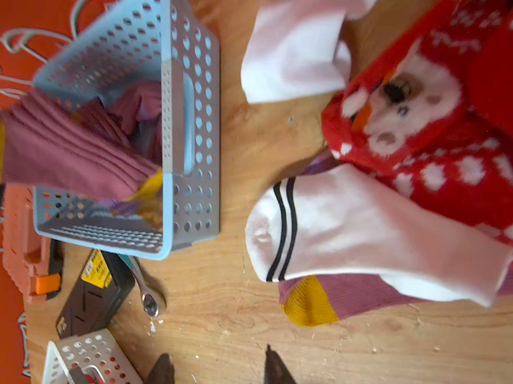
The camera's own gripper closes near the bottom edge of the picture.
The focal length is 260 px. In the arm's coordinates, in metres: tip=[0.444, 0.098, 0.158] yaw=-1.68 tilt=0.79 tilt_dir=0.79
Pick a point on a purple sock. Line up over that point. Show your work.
Purple sock: pixel (308, 301)
Where the gripper would land: (327, 289)
Offset right in the image ≈ -0.014 m
Offset up in the image ≈ -0.012 m
Image right, in the arm's axes = (cos(yaw), sin(yaw)) = (cos(-1.68), sin(-1.68)) = (-0.109, -0.994)
Image up, in the arm's axes = (-sin(yaw), cos(yaw)) = (0.994, -0.109)
Move = offset right × image right + offset up × image up = -0.014 × (-0.109, -0.994) + (-0.012) × (0.994, -0.109) = (-0.010, 0.015) m
Goal = tip + move = (0.444, 0.098) + (-0.010, 0.015) = (0.434, 0.113) m
Distance to move = √((-0.010)² + 0.015²) = 0.018 m
Lined up to begin with (within 0.02 m)? 0.018 < 0.02, so yes
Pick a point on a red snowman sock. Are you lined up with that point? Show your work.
Red snowman sock: pixel (434, 118)
Where the gripper would land: (327, 289)
Offset right in the image ≈ 0.063 m
Offset up in the image ≈ 0.102 m
Image right, in the arm's axes = (cos(yaw), sin(yaw)) = (cos(-1.68), sin(-1.68)) = (-0.109, -0.994)
Image up, in the arm's axes = (-sin(yaw), cos(yaw)) = (0.994, -0.109)
Move = offset right × image right + offset up × image up = 0.063 × (-0.109, -0.994) + 0.102 × (0.994, -0.109) = (0.095, -0.074) m
Goal = tip + move = (0.444, 0.098) + (0.095, -0.074) = (0.539, 0.024) m
Distance to move = √(0.095² + (-0.074)²) = 0.120 m
Lined up (within 0.02 m)? 0.120 ≥ 0.02, so no
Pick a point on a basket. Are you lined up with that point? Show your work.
Basket: pixel (190, 221)
Where the gripper would land: (327, 289)
Offset right in the image ≈ -0.102 m
Offset up in the image ≈ 0.050 m
Image right, in the arm's axes = (cos(yaw), sin(yaw)) = (cos(-1.68), sin(-1.68)) = (-0.109, -0.994)
Image up, in the arm's axes = (-sin(yaw), cos(yaw)) = (0.994, -0.109)
Move = offset right × image right + offset up × image up = -0.102 × (-0.109, -0.994) + 0.050 × (0.994, -0.109) = (0.061, 0.096) m
Goal = tip + move = (0.444, 0.098) + (0.061, 0.096) = (0.505, 0.194) m
Distance to move = √(0.061² + 0.096²) = 0.114 m
Lined up (within 0.02 m)? 0.114 ≥ 0.02, so no
